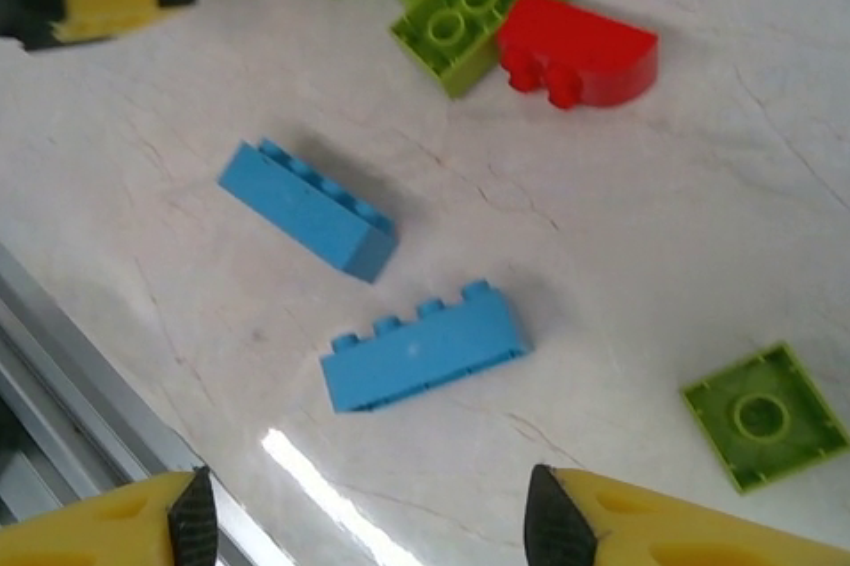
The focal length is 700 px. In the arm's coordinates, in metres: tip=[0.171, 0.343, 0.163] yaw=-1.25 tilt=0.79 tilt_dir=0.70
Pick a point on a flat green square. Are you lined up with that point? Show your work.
Flat green square: at (761, 417)
Spot straight below the gripper: (527, 459)
Gap right in the image ≈ 0.068 m
Gap up in the image ≈ 0.012 m
Image right, in the arm's axes = (cos(yaw), sin(yaw)) = (cos(-1.25), sin(-1.25)) = (0.315, -0.949)
Image up, in the arm's axes = (-sin(yaw), cos(yaw)) = (0.949, 0.315)
Move = gap right × image right + gap up × image up = 0.068 × (0.315, -0.949) + 0.012 × (0.949, 0.315) = (0.033, -0.061) m
Target = tip + move = (0.171, 0.343) + (0.033, -0.061) = (0.204, 0.282) m
Length of the move = √(0.033² + (-0.061)²) = 0.069 m
Lined up (within 0.02 m)? 0.069 ≥ 0.02, so no
